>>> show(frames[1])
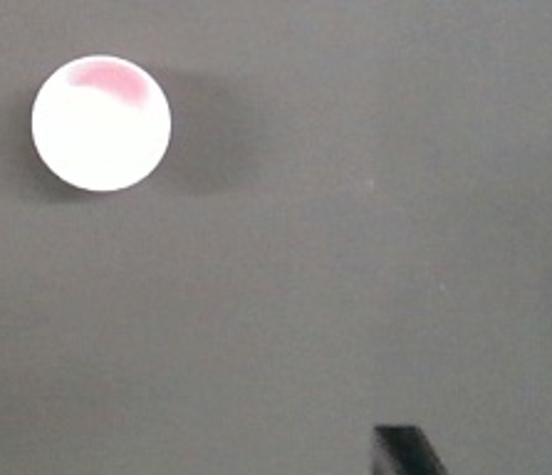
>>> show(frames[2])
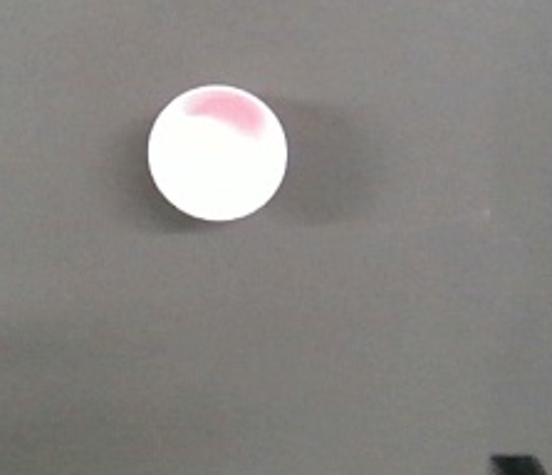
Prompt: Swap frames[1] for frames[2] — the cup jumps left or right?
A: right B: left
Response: A: right

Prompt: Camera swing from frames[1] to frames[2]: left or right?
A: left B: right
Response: A: left

